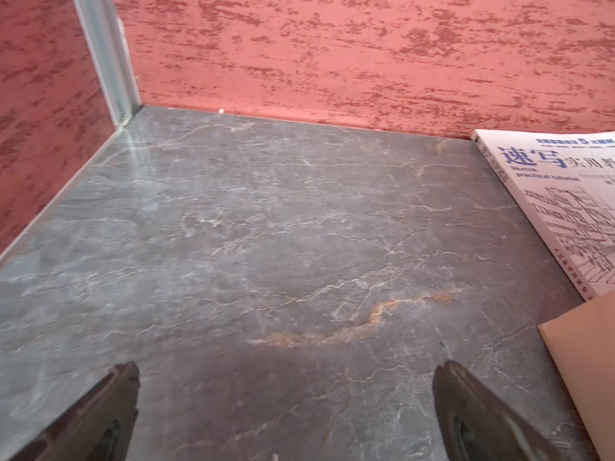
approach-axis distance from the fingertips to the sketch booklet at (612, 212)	0.22 meters
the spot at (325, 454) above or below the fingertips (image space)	below
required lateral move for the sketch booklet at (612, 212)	right
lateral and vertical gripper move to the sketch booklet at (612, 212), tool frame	0.34 meters to the right, 0.06 meters down
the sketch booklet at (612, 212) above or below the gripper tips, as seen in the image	above
